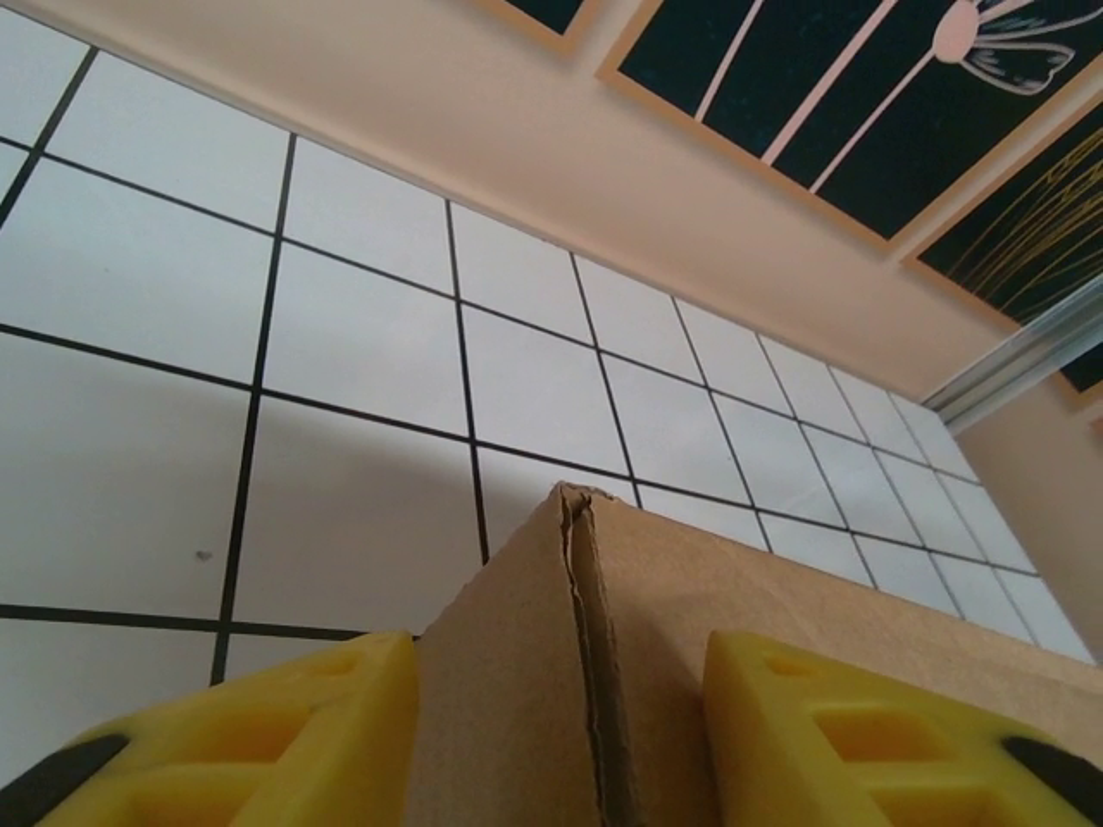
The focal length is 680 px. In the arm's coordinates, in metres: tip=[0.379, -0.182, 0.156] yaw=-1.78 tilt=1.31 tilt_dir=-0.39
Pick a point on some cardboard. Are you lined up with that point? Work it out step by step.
Cardboard: at (564, 662)
Going straight down, the gripper lands at: (558, 665)
Gap right in the image ≈ 0.000 m
Gap up in the image ≈ 0.000 m
Image right, in the arm's axes = (cos(yaw), sin(yaw)) = (cos(-1.78), sin(-1.78)) = (-0.208, -0.978)
Image up, in the arm's axes = (-sin(yaw), cos(yaw)) = (0.978, -0.208)
Move = gap right × image right + gap up × image up = 0.000 × (-0.208, -0.978) + 0.000 × (0.978, -0.208) = (0.000, 0.000) m
Goal = tip + move = (0.379, -0.182) + (0.000, 0.000) = (0.379, -0.182) m
Distance to move = √(0.000² + 0.000²) = 0.000 m
Lined up (within 0.02 m)? 0.000 < 0.02, so yes
